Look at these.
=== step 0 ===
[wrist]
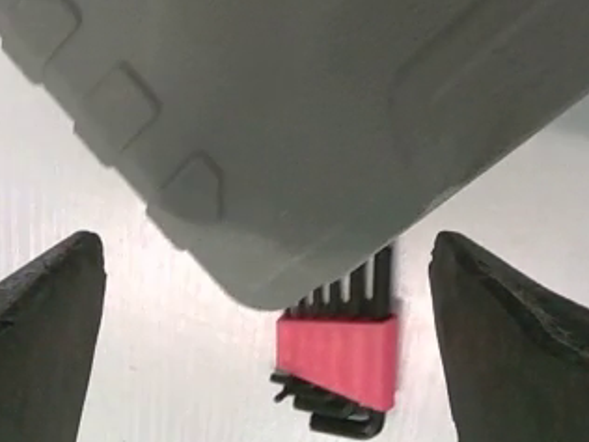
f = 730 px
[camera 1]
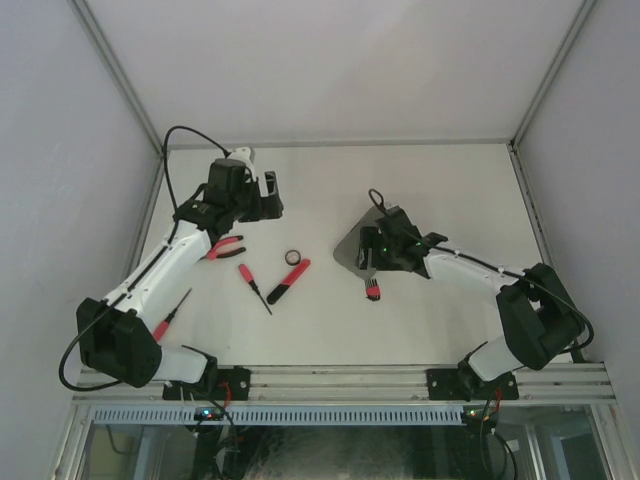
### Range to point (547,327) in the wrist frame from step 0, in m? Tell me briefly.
I'd say 0.097 m.

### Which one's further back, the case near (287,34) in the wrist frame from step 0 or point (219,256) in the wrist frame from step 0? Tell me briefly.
point (219,256) in the wrist frame from step 0

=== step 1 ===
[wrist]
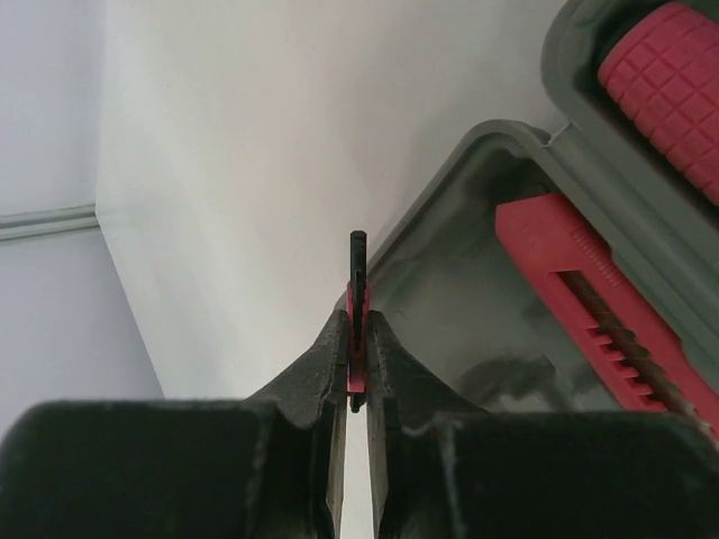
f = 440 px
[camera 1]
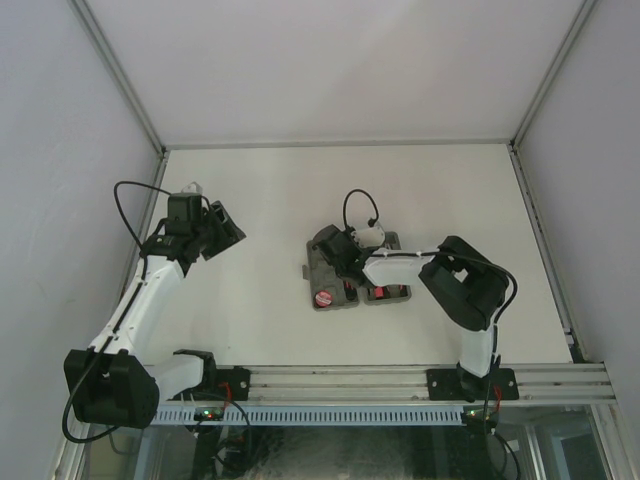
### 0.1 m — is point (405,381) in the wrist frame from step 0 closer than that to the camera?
No

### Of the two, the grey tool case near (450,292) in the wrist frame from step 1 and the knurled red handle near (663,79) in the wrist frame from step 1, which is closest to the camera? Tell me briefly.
Looks like the knurled red handle.

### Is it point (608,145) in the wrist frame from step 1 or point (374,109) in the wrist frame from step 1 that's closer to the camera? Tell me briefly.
Going with point (608,145) in the wrist frame from step 1.

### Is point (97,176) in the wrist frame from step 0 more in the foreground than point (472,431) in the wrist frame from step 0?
No

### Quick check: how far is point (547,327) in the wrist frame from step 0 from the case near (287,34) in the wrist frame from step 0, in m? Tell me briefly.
The distance is about 0.077 m.

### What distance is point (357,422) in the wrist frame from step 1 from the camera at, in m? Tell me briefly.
It's 0.244 m away.

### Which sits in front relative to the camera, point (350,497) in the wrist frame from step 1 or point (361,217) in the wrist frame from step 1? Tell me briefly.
The nearer one is point (361,217) in the wrist frame from step 1.

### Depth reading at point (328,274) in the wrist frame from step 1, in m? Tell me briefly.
0.234 m or so.

